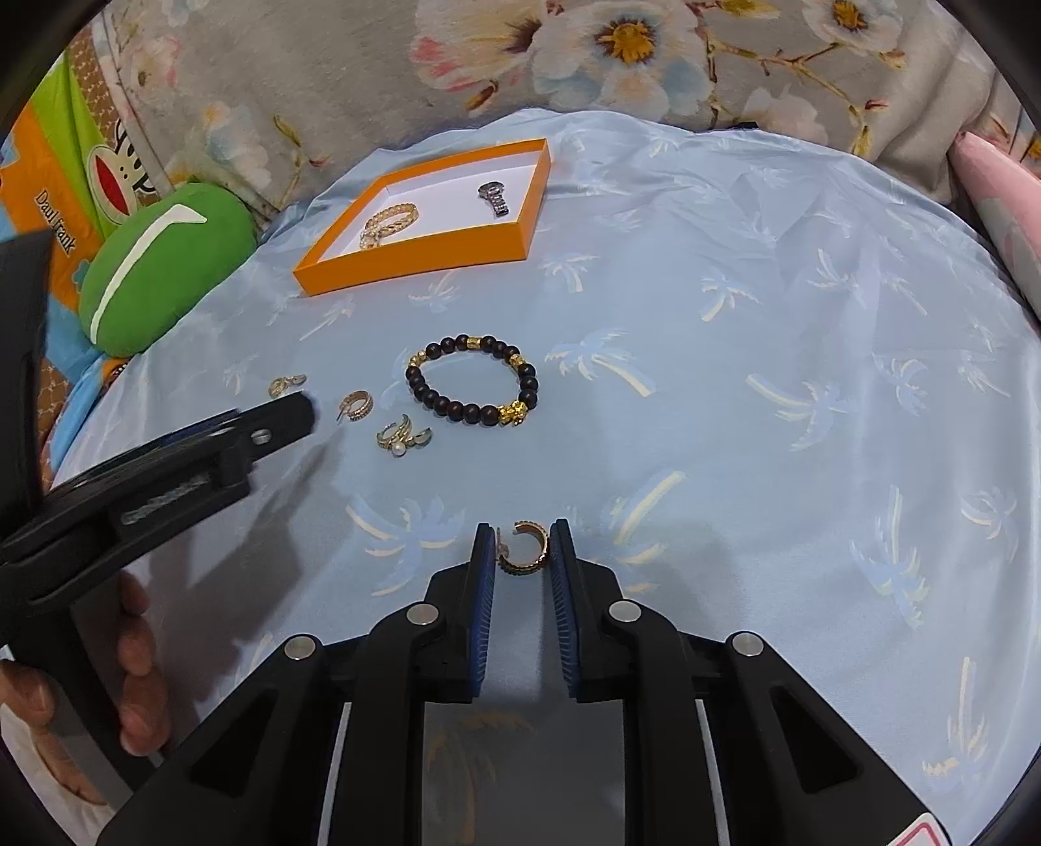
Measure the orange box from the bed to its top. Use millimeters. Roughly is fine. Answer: about 43 mm
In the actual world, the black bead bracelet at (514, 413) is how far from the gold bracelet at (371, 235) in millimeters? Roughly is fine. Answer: about 298 mm
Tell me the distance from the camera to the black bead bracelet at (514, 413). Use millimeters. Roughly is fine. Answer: about 166 mm
